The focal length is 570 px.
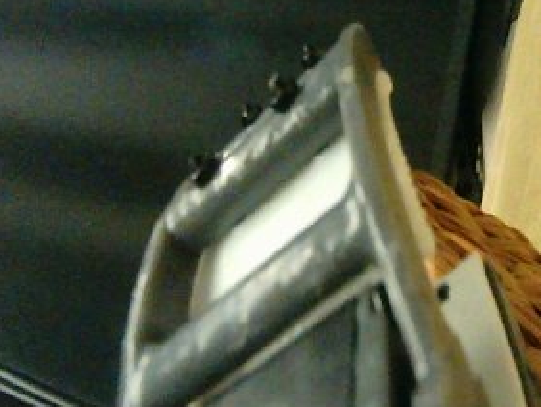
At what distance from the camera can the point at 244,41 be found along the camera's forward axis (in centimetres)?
56.8

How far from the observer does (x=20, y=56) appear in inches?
24.83

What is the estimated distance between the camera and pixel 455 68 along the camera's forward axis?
20.77 inches

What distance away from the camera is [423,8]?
52.1 centimetres

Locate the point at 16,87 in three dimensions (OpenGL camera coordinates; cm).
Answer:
(-26.7, 12.5, -63.6)

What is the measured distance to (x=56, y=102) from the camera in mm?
625

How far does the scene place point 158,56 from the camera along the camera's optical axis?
0.590m

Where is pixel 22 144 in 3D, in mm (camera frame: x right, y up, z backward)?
(-260, 65, -645)

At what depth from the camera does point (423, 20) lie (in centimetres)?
52.4

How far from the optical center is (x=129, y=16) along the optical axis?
0.592 metres

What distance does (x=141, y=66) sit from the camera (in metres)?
0.596
